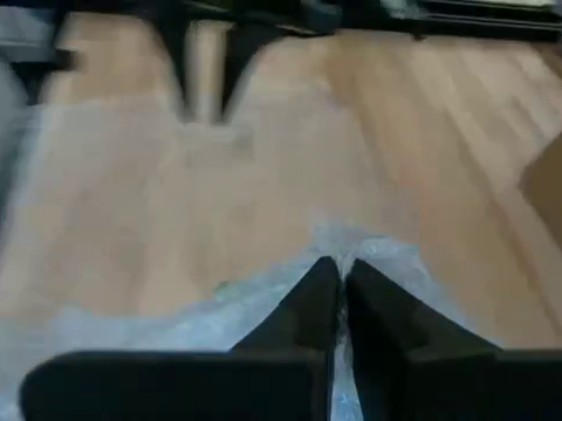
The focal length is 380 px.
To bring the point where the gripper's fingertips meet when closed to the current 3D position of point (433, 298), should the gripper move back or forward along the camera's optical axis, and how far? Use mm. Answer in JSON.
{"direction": "forward", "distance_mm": 191}

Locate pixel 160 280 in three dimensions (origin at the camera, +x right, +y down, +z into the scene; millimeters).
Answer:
(-88, 51, 286)

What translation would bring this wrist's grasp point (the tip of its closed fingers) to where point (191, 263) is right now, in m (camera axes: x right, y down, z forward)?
(-0.086, 0.022, 0.189)

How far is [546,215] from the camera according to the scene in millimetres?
349

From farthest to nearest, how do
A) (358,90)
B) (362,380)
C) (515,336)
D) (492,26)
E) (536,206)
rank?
(492,26) → (358,90) → (536,206) → (515,336) → (362,380)

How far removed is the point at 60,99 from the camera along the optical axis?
39.2cm

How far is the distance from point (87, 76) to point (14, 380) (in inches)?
12.13

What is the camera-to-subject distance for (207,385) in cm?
3.4

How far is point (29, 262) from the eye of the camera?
285 millimetres

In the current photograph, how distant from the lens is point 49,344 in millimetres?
253

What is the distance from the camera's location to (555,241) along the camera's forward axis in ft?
1.115

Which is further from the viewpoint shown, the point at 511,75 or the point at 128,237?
the point at 511,75

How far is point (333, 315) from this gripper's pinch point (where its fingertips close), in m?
0.038

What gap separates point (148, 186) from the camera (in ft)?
1.108

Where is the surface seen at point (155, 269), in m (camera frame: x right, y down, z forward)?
(-0.094, 0.044, 0.291)

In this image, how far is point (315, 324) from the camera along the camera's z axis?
0.066 metres

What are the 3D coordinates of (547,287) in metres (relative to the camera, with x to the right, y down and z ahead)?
(0.233, 0.067, 0.315)

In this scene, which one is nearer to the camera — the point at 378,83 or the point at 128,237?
the point at 128,237

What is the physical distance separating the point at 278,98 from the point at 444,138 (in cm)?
19.4

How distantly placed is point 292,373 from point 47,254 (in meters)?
0.309

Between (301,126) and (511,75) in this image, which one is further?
(511,75)

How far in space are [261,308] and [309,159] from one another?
0.162 meters

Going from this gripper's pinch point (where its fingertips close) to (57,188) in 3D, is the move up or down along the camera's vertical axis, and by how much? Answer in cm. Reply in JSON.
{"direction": "up", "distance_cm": 3.7}

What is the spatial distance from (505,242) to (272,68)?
324 millimetres

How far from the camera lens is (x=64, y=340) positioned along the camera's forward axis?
0.255 m

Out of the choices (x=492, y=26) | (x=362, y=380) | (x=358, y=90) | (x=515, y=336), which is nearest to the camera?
(x=362, y=380)

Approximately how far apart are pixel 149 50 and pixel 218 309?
335 mm
